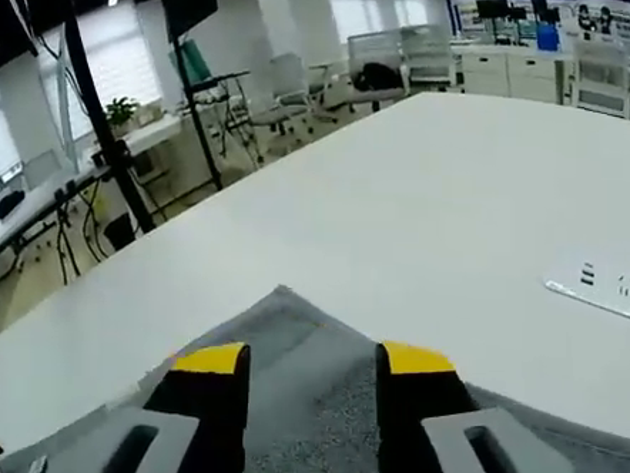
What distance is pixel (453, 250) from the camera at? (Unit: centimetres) 24.6 centimetres
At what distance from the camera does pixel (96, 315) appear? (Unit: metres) 0.272 metres
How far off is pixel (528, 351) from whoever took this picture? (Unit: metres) 0.150 metres
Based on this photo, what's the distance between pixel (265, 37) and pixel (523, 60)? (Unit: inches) 153.3 inches
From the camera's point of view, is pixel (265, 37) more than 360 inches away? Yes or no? no
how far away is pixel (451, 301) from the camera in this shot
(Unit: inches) 8.0 inches
